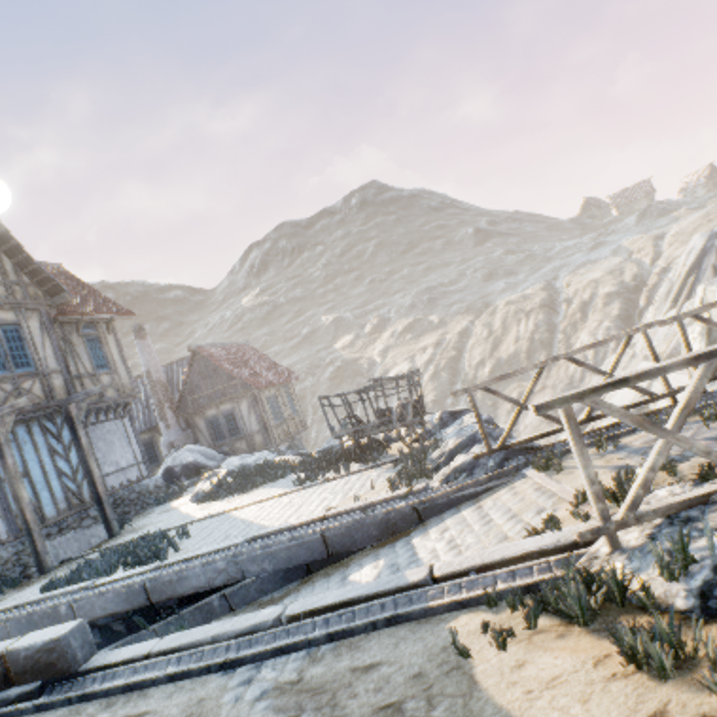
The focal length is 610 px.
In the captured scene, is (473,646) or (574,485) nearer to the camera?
(473,646)

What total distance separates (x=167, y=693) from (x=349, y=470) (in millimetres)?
8525

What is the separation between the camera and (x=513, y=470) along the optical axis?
8295 mm

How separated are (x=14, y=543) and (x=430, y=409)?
44.6 metres

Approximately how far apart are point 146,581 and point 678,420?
7992 mm

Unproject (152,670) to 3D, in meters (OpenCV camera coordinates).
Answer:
(-1.95, 2.96, 5.38)

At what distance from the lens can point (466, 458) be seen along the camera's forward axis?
8888mm

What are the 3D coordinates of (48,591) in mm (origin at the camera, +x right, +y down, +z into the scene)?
(-5967, 4491, 10876)

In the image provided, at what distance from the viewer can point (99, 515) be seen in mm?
16421

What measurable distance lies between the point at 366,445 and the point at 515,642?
37.9 ft

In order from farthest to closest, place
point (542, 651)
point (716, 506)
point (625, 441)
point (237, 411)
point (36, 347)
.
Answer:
1. point (237, 411)
2. point (36, 347)
3. point (625, 441)
4. point (716, 506)
5. point (542, 651)

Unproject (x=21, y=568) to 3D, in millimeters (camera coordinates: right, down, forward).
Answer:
(-8062, 5047, 13521)

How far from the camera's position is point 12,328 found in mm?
15678

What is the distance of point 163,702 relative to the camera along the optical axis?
471 cm

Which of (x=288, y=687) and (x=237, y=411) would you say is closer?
(x=288, y=687)

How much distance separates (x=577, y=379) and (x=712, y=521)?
47.6 metres

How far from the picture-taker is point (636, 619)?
3859 millimetres

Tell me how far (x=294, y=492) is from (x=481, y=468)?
5.83m

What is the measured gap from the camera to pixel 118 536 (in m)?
16.1

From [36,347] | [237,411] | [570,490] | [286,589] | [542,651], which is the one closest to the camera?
[542,651]

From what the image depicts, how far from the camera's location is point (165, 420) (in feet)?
95.6

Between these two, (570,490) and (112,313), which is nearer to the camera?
(570,490)

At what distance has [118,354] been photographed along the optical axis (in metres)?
21.4
